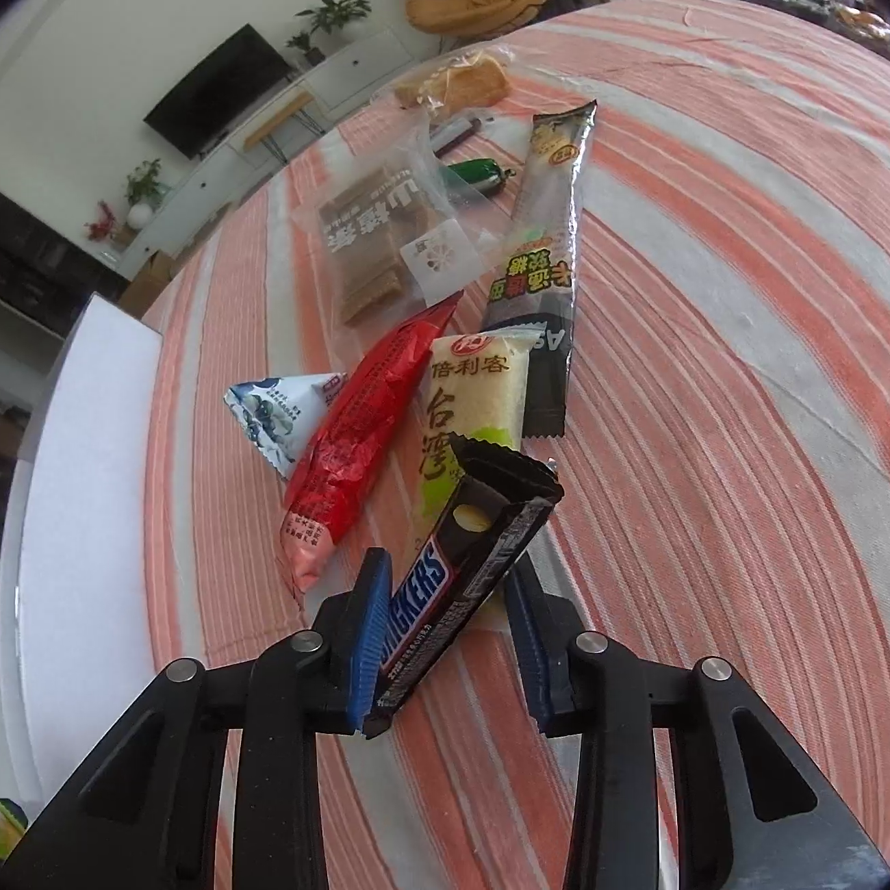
The width of the red pack is twenty-five millimetres.
From the camera's viewpoint, the farther of the long dark-ended packet seen at (503, 498) and the red pack is the red pack.
